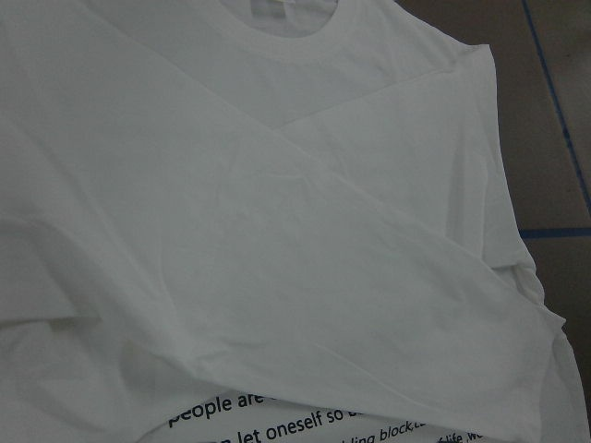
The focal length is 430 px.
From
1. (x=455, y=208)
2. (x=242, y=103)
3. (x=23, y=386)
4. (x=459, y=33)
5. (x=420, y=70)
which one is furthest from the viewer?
(x=459, y=33)

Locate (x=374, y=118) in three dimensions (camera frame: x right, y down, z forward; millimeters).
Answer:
(72, -97, 395)

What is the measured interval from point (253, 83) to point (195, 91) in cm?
5.1

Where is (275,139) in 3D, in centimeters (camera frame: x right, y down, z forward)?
(-1.6, -6.6, 33.8)

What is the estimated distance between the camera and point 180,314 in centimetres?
26.6

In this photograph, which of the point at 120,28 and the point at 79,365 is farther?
the point at 120,28

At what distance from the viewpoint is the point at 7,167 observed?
24.7 cm

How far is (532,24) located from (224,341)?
612 millimetres

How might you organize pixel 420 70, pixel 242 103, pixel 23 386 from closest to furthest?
pixel 23 386 → pixel 242 103 → pixel 420 70

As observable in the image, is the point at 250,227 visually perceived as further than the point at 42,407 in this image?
Yes

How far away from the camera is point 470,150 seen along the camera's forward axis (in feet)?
1.435

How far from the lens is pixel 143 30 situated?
12.33 inches

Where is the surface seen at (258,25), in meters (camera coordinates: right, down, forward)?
(-0.032, -0.169, 0.365)

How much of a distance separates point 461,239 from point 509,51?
12.11 inches

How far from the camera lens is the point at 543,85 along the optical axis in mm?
562

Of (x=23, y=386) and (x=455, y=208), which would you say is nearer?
(x=23, y=386)

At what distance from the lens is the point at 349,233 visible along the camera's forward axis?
13.51 inches

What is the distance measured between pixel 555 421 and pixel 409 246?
21.7cm

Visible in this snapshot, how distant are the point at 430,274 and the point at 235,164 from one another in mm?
188

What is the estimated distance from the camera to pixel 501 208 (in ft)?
1.410

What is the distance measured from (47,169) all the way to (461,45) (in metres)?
0.445

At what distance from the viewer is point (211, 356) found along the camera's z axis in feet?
0.873

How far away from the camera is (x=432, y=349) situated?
0.347 meters
